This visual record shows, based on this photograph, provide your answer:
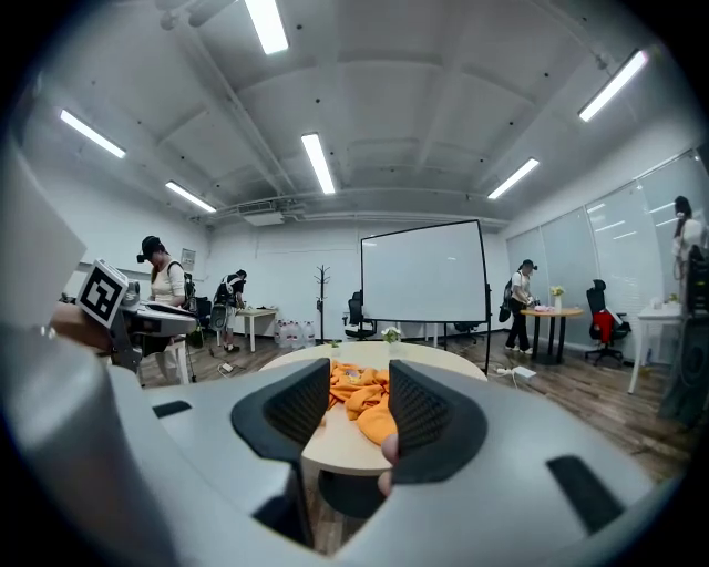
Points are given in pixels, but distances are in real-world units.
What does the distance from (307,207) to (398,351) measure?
3683 millimetres

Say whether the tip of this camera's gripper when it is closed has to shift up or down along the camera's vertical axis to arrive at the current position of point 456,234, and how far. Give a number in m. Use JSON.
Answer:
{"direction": "up", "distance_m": 0.468}

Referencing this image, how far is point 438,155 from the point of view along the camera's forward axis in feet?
8.823

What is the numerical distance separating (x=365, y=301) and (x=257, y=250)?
11.910ft

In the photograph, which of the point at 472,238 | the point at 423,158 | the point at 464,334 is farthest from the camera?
the point at 464,334

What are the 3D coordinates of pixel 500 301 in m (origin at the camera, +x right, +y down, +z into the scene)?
(3.452, 0.530, 3.392)

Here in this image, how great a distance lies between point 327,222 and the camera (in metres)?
3.962

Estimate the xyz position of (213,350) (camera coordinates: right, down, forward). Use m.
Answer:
(-2.789, 1.337, 2.433)

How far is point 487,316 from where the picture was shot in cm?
118.6

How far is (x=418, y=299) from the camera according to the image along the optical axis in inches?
59.10

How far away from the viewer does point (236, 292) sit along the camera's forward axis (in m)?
2.692

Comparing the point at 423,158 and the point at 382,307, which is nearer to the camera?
the point at 382,307

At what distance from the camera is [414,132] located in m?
2.217

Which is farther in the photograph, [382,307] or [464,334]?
[464,334]

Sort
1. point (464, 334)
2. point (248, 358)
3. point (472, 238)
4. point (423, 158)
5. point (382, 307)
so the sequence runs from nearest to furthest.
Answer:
point (472, 238) → point (382, 307) → point (248, 358) → point (423, 158) → point (464, 334)

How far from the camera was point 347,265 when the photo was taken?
3769 mm

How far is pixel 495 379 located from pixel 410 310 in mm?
1505

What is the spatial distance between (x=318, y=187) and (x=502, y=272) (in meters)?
4.968

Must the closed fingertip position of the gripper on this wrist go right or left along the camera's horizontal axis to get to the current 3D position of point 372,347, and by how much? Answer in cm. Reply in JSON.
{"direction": "right", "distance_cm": 9.2}

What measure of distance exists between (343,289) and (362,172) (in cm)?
263.2

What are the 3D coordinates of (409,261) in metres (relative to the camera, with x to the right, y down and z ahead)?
(0.474, -0.177, 1.562)

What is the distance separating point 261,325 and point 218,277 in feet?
6.439

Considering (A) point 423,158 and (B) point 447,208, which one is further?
(B) point 447,208

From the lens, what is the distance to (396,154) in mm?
2762

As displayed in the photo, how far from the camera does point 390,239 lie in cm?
166.9

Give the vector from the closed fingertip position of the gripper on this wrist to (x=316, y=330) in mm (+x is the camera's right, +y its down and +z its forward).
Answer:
(-959, 1061, 3441)

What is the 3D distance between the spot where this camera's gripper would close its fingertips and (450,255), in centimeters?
153.5
